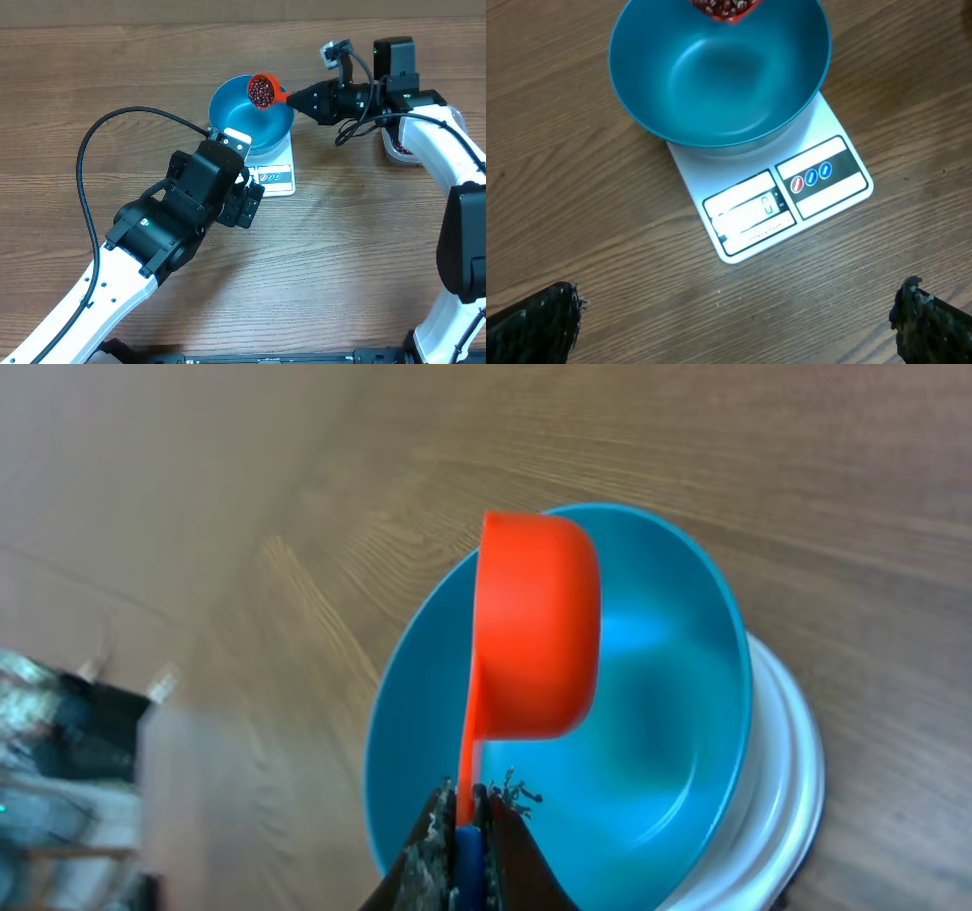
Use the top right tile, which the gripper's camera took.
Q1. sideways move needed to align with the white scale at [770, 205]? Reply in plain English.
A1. The sideways correction needed to align the end effector with the white scale at [770, 205] is 1.1 inches right.

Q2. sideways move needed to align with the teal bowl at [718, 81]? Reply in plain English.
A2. The sideways correction needed to align the end effector with the teal bowl at [718, 81] is 0.8 inches left.

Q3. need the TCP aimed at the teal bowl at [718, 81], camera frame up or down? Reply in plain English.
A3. Seen from the hand camera, aiming at the teal bowl at [718, 81] calls for a shift up.

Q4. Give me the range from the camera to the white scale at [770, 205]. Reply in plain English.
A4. The z-distance from the camera to the white scale at [770, 205] is 11.6 inches.

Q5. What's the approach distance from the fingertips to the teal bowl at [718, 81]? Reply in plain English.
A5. The remaining forward travel before the fingers are even with the teal bowl at [718, 81] is 9.7 inches.

